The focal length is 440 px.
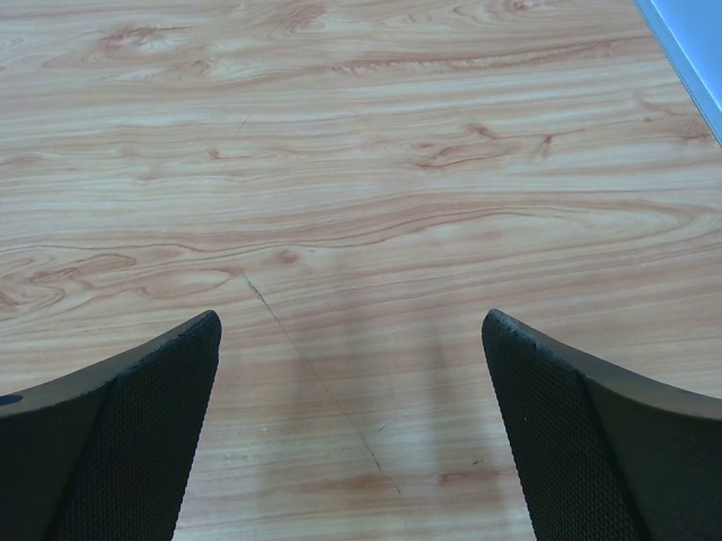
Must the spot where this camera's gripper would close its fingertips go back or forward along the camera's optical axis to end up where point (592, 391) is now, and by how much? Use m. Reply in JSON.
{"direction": "back", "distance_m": 0.063}

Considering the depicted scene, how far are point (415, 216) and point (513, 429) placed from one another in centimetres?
13.3

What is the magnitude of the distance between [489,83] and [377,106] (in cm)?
7.5

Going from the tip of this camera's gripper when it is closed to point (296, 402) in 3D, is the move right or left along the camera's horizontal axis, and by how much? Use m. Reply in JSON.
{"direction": "left", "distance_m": 0.026}

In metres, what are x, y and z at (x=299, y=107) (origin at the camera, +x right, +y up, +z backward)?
(-0.035, 0.100, -0.271)

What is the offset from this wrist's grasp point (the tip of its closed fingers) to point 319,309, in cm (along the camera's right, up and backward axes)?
(-1.7, 0.0, -6.5)

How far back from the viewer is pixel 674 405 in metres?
0.076

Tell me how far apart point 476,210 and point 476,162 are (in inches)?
1.28

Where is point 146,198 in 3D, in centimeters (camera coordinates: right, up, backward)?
(-11.7, 3.9, -24.2)

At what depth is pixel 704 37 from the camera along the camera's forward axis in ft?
1.000

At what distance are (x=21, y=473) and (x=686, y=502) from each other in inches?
3.78

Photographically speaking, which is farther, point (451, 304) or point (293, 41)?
point (293, 41)

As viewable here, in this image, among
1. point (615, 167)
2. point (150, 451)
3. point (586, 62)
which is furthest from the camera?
point (586, 62)

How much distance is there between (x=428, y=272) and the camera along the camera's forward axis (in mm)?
223

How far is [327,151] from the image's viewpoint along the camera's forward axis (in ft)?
0.839

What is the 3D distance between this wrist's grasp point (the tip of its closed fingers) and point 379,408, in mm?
63

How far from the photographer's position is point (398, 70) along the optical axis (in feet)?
0.933

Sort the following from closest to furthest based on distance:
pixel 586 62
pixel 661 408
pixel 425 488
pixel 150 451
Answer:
pixel 661 408
pixel 150 451
pixel 425 488
pixel 586 62

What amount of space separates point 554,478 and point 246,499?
128 mm

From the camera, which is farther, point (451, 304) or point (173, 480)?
point (451, 304)

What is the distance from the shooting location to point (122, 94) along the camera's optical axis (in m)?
0.276

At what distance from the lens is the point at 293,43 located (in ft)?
0.969

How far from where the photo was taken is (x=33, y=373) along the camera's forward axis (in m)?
0.200

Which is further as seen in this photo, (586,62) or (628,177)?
(586,62)

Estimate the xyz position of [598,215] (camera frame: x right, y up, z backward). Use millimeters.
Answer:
(132, 29, -237)

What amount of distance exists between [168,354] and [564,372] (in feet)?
0.310

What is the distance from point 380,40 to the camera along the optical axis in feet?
0.975
